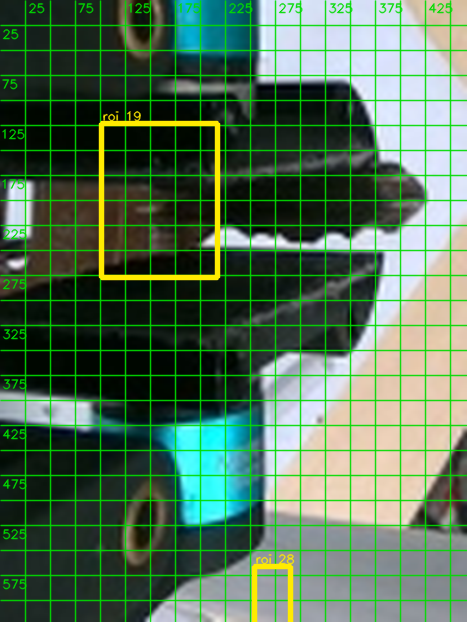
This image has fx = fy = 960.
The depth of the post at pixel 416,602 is 14 cm.
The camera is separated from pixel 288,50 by 45 cm.
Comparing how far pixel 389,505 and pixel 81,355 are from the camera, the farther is pixel 389,505.
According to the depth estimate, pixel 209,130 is 8 cm from the camera.
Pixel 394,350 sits 48 cm from the camera.
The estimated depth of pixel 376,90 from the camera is 47 cm.
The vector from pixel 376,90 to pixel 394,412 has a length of 16 cm.
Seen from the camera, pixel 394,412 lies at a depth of 48 cm.
